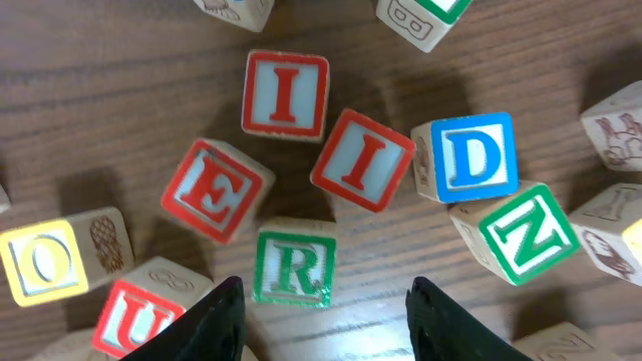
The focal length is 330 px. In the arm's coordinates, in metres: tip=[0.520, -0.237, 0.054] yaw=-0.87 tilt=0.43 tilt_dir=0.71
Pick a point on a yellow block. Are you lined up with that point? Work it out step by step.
Yellow block: at (38, 246)
Spot straight below the gripper: (320, 269)
Offset right in the picture ≈ -0.107 m
Offset up in the picture ≈ 0.007 m
Picture right, in the arm's axes = (cos(yaw), sin(yaw)) = (cos(-0.87), sin(-0.87)) = (0.645, -0.764)
Picture up, in the arm's axes = (-sin(yaw), cos(yaw)) = (0.764, 0.645)
Move = offset right * picture right + offset up * picture up = -0.107 * (0.645, -0.764) + 0.007 * (0.764, 0.645) = (-0.064, 0.086) m
New position = tip + move = (0.520, -0.237) + (-0.064, 0.086) = (0.456, -0.151) m
Length of the move = sqrt((-0.064)^2 + 0.086^2) = 0.107 m
Lined up (within 0.02 m)? 0.107 >= 0.02, so no
